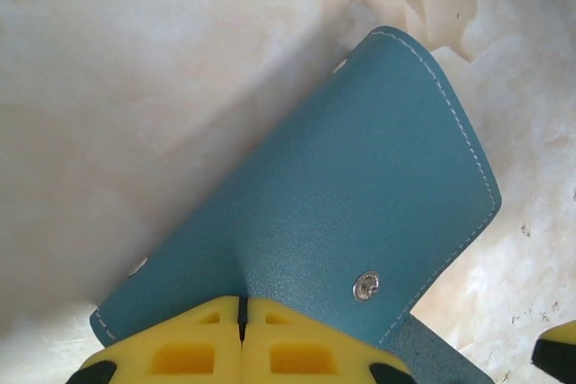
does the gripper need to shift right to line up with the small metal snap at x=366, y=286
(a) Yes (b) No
(a)
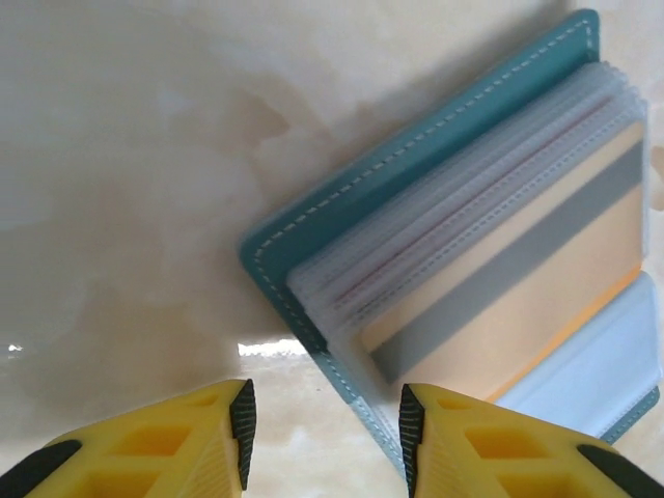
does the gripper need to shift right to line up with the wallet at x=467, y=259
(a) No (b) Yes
(b)
